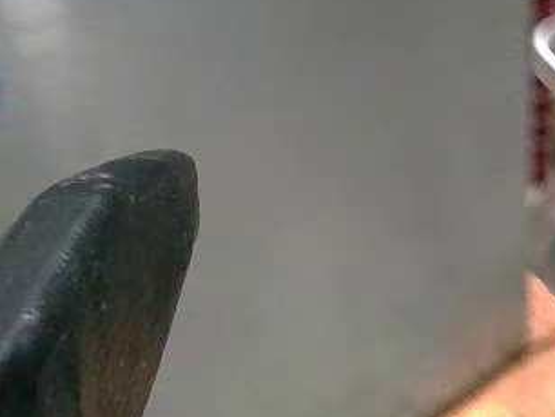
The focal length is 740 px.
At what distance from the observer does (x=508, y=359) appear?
2.645 feet

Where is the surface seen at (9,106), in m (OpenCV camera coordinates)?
(-0.137, -0.054, 0.405)

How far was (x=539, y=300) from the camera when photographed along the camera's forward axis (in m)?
0.86

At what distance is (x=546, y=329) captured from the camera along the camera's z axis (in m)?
0.83

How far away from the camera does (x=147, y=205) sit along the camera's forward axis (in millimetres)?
86

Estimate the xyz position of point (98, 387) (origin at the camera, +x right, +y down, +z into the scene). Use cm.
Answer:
(-1.7, 1.7, 7.5)

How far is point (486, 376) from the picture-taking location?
0.80 m

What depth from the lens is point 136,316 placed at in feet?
0.28

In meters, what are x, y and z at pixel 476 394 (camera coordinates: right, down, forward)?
(0.216, 0.203, 0.805)

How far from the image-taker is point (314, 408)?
2.208 ft

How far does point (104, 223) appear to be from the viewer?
0.08 meters

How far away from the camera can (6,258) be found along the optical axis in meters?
0.07
